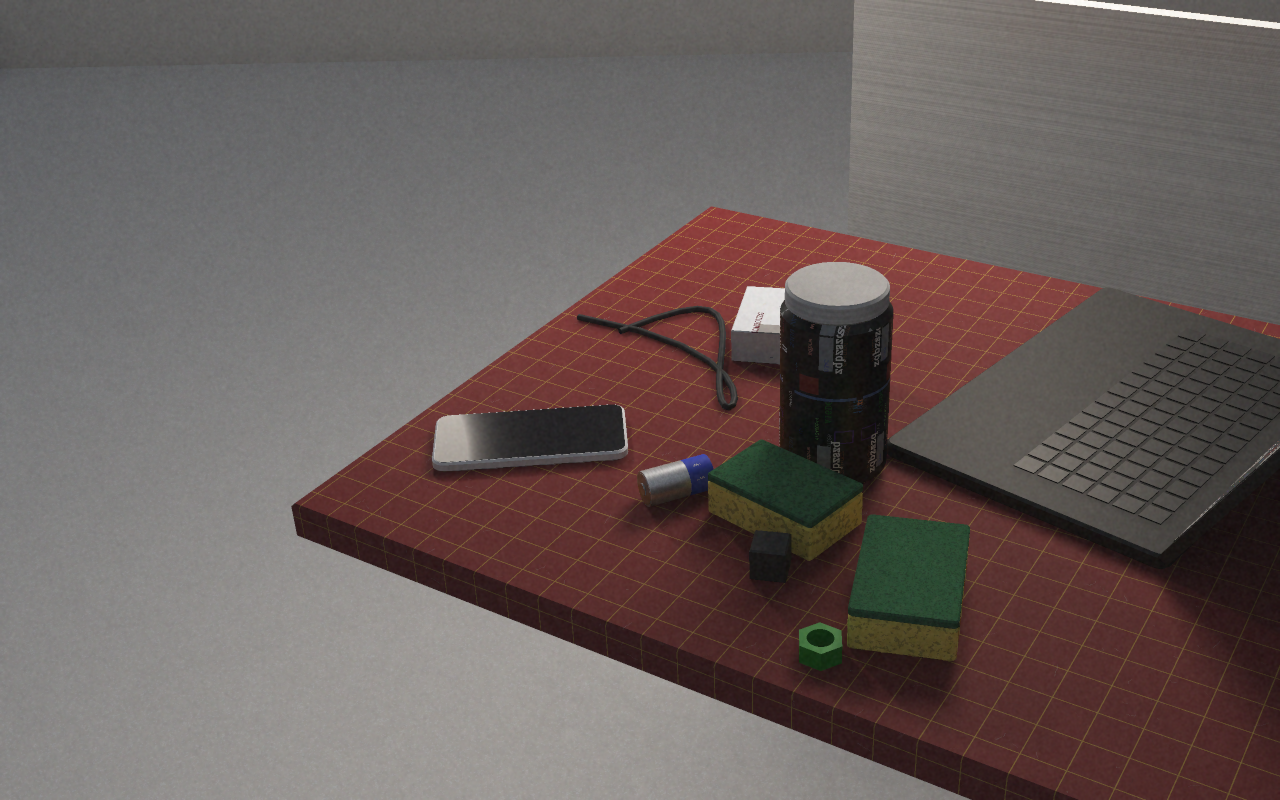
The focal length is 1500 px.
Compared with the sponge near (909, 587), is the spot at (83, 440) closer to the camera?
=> no
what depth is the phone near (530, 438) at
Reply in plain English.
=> Around 44.3 inches.
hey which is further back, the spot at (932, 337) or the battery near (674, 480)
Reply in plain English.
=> The spot at (932, 337) is the more distant one.
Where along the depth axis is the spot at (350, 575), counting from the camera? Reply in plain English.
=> Approximately 98.6 inches.
